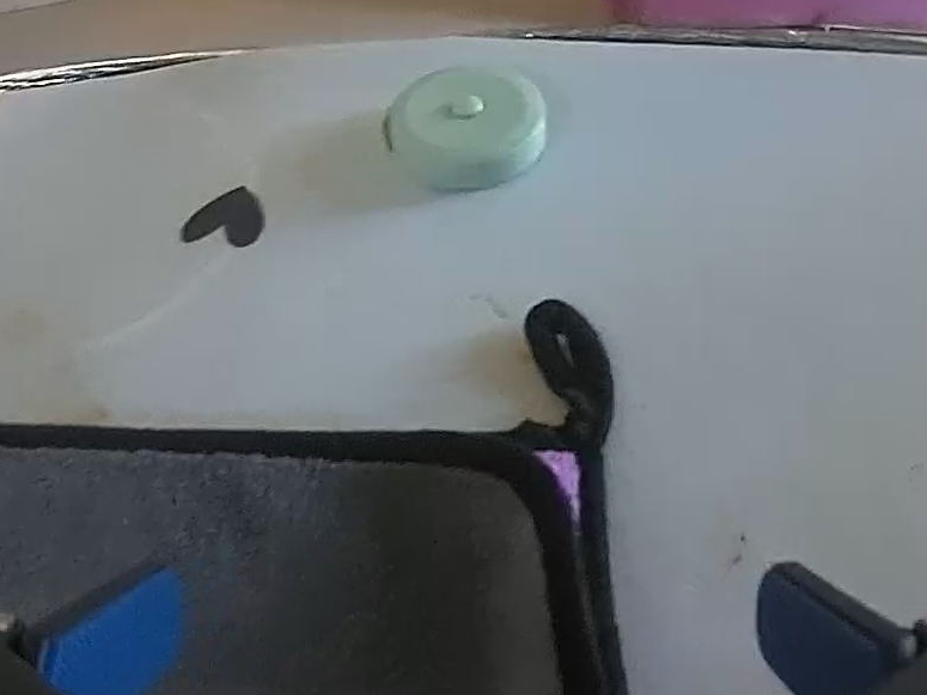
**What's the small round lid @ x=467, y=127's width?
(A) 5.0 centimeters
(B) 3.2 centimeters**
A

